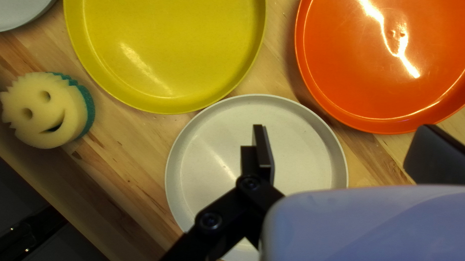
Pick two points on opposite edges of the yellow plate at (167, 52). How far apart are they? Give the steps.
True span ≈ 22.6 cm
Edge pixels: (78, 57), (255, 57)
Span in pixels = 255 - 78 = 177 px
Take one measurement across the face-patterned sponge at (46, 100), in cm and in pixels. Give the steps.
True span ≈ 9.8 cm
Edge pixels: (44, 72), (51, 148)
Span in pixels = √((51 - 44)² + (148 - 72)²) = 76 px
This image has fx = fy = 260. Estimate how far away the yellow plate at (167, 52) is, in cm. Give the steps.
Distance = focal length × true span / span in pixels = 260 × 22.6 / 177 = 33.2 cm
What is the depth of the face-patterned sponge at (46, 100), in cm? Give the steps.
Distance = focal length × true span / span in pixels = 260 × 9.8 / 76 = 33.5 cm
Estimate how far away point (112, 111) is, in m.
0.365
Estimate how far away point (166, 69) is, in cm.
34.6
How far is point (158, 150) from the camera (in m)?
0.374
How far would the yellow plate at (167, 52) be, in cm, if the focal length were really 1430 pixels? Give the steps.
Distance = focal length × true span / span in pixels = 1430 × 22.6 / 177 = 182.6 cm
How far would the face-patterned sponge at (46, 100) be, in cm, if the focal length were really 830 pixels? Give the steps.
Distance = focal length × true span / span in pixels = 830 × 9.8 / 76 = 107.0 cm
